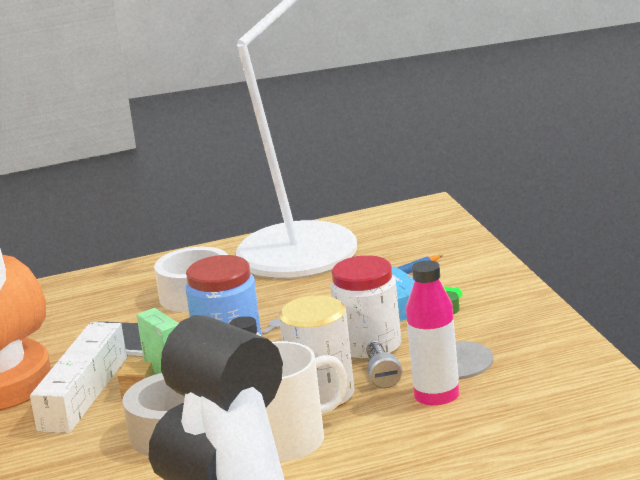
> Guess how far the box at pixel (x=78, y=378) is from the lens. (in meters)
~1.97 meters
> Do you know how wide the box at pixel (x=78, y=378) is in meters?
~0.06 meters
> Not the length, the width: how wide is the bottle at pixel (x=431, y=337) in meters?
~0.05 meters
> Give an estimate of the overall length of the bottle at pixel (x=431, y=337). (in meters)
~0.16 meters
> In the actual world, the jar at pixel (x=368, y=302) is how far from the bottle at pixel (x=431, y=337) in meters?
~0.13 meters
